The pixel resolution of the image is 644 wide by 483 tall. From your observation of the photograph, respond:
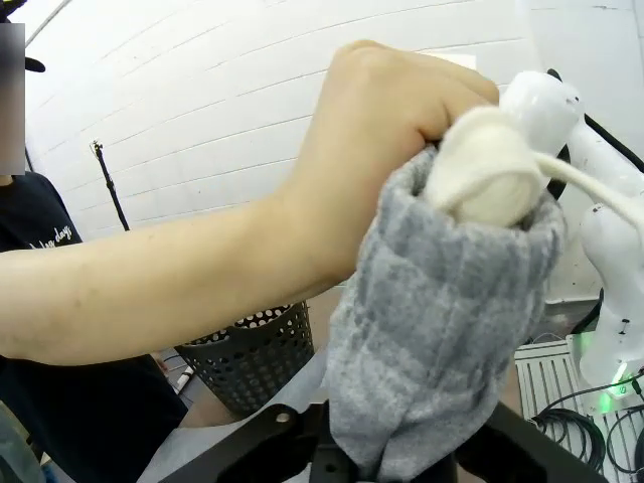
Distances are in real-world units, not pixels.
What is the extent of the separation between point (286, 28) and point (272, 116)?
431 millimetres

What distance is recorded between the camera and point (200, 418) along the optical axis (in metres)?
0.599

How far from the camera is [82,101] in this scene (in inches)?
73.62

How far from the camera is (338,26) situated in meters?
1.399

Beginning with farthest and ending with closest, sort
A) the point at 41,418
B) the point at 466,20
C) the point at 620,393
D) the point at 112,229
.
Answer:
the point at 112,229 > the point at 466,20 > the point at 620,393 > the point at 41,418

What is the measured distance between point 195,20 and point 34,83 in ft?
5.114

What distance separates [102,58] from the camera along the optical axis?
1692 millimetres

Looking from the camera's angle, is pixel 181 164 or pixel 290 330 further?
pixel 181 164

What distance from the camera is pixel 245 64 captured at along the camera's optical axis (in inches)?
61.85

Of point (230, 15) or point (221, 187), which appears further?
point (221, 187)

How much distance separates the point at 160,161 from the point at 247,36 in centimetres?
88.4

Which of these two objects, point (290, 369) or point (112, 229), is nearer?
point (290, 369)

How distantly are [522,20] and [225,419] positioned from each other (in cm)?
173.5

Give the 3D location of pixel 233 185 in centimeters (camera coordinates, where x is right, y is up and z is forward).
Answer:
(-46.6, 32.3, 188.4)

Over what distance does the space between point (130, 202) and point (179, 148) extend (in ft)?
1.983

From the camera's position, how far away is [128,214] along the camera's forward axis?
2.210 metres

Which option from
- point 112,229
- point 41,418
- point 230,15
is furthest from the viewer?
point 112,229

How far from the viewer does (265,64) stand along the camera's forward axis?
1554mm

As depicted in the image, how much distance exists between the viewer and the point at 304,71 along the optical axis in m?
1.531

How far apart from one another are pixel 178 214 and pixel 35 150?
5.096 feet

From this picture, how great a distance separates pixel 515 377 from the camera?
20.49 inches

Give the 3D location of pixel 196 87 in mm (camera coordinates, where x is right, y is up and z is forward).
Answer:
(-641, 818, 1674)

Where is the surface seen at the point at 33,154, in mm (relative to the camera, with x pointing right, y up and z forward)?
(-2349, 750, 2240)
